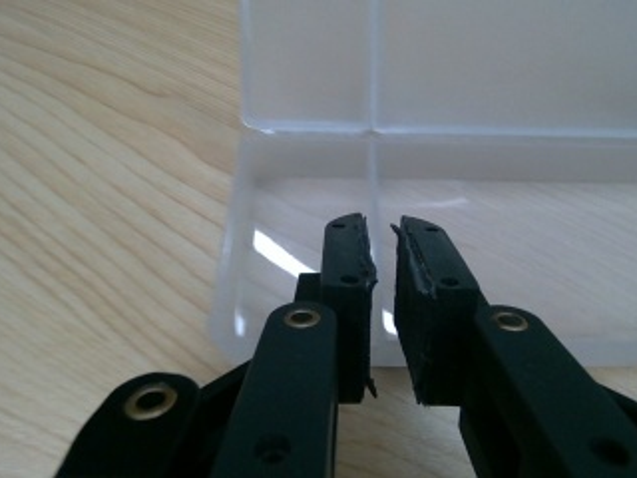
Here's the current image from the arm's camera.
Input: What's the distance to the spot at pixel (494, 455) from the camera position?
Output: About 0.065 m from the camera.
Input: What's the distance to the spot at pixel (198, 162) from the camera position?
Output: About 0.162 m from the camera.
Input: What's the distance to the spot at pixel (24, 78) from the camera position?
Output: About 0.190 m from the camera.
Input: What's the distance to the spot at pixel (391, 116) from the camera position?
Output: About 0.159 m from the camera.
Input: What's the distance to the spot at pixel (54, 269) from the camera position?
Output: About 0.140 m from the camera.
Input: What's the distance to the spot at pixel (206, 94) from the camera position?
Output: About 0.182 m from the camera.
